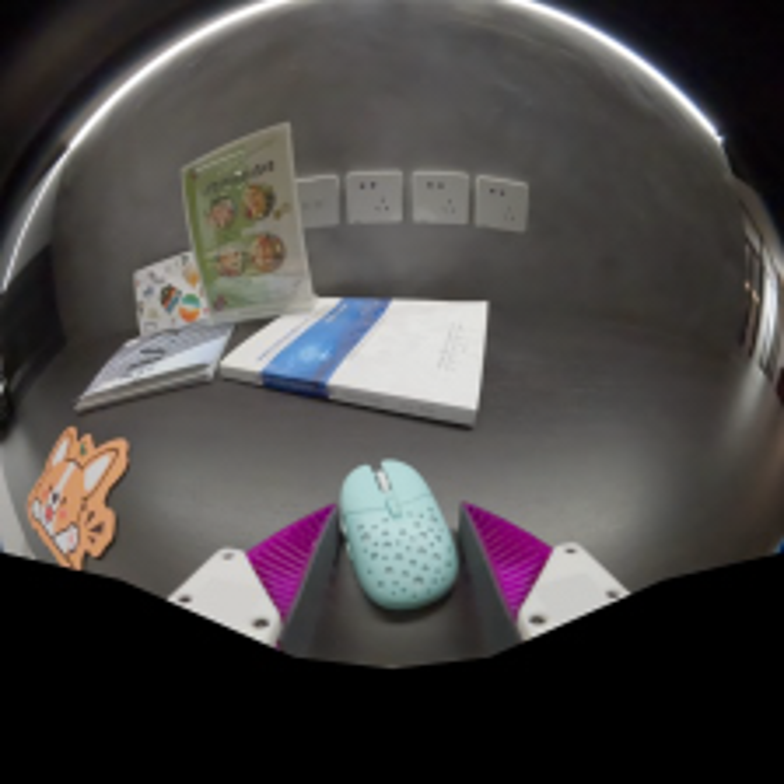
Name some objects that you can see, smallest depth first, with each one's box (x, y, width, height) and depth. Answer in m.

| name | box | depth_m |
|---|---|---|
| mint green computer mouse | [340, 458, 118, 151] | 0.138 |
| white and blue book | [220, 298, 270, 129] | 0.321 |
| gray booklet | [77, 326, 154, 87] | 0.379 |
| white wall socket | [476, 175, 52, 56] | 0.398 |
| white wall socket | [413, 172, 56, 52] | 0.404 |
| white wall socket | [346, 172, 56, 52] | 0.409 |
| white wall socket | [298, 175, 42, 53] | 0.410 |
| white patterned card | [133, 252, 77, 84] | 0.467 |

